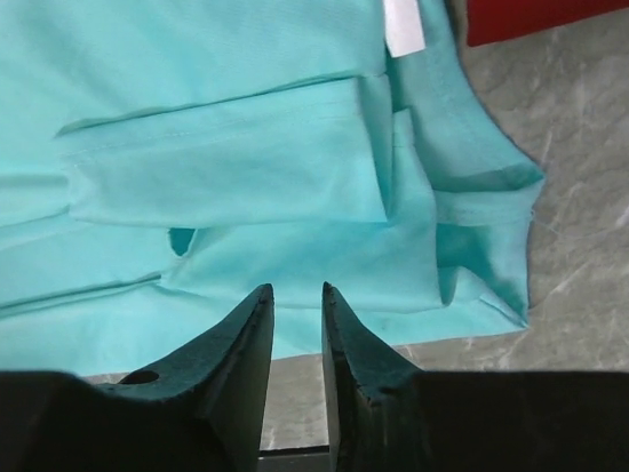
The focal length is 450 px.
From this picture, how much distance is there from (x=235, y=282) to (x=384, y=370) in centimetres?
19.0

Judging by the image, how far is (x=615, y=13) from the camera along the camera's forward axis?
16.3 centimetres

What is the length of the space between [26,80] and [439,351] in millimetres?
265

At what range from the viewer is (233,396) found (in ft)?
0.301

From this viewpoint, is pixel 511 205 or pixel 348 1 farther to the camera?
pixel 511 205

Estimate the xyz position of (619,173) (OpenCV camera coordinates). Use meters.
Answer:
(0.131, -0.027, 0.193)

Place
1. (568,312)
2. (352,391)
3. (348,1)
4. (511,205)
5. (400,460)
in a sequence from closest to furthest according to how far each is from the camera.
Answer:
(400,460) < (352,391) < (348,1) < (511,205) < (568,312)

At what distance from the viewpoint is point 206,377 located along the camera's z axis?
0.075 m

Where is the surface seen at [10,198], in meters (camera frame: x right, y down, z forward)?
(-0.188, -0.023, 0.274)

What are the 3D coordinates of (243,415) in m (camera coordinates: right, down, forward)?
(-0.016, 0.041, 0.101)

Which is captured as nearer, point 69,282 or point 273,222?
point 273,222

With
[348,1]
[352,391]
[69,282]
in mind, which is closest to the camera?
[352,391]

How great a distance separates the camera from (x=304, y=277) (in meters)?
0.238

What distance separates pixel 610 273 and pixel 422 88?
0.431ft

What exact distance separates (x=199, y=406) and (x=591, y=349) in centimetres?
25.0

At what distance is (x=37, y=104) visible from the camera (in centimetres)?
22.8

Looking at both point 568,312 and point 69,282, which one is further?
point 69,282

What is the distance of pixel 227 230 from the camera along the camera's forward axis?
0.800 ft

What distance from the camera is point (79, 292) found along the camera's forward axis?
1.020ft

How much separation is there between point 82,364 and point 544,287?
33.5cm

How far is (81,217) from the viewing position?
0.240 meters

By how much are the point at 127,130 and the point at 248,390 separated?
6.23 inches

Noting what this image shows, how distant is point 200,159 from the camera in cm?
21.1
